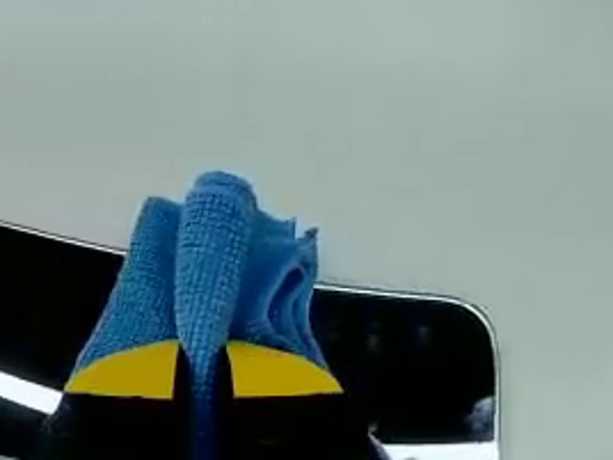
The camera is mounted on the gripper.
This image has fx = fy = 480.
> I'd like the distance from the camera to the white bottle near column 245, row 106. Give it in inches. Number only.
not found
